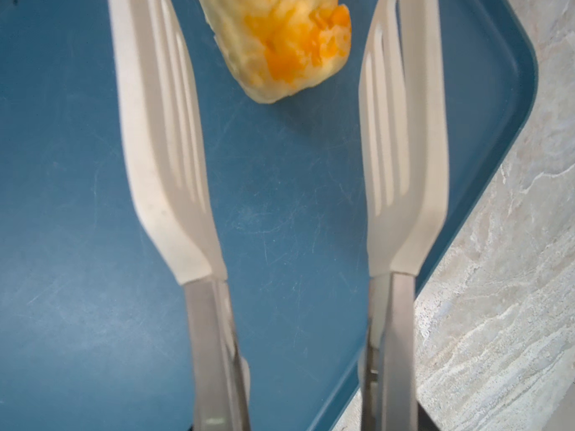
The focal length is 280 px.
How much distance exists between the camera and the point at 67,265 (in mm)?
151

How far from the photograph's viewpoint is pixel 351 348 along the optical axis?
0.207 m

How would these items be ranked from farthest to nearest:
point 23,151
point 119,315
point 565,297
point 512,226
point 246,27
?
point 565,297 → point 512,226 → point 119,315 → point 23,151 → point 246,27

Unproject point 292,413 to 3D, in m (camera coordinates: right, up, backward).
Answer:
(0.005, -0.140, -0.205)

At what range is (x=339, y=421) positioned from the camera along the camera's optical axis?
224mm

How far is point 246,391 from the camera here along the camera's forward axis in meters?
0.073

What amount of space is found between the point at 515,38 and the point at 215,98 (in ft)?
0.659

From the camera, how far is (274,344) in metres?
0.189

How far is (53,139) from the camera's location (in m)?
0.141

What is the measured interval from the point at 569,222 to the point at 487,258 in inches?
3.92

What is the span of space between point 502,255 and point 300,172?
0.202 m

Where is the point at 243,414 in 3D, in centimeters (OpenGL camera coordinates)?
(-0.9, -4.2, -6.1)

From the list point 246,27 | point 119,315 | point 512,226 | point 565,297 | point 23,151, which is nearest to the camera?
point 246,27

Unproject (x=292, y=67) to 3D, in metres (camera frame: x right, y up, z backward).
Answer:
(0.002, 0.055, -0.116)

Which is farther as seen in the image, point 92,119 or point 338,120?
point 338,120

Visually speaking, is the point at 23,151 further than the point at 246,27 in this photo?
Yes

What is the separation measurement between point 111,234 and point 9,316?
2.43 inches

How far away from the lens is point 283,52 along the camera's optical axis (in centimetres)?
11.4

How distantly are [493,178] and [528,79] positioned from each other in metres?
0.067

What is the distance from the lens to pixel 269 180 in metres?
0.168

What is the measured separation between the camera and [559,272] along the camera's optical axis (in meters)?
0.259

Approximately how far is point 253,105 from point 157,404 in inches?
7.05

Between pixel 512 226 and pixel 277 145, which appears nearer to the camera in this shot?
pixel 277 145
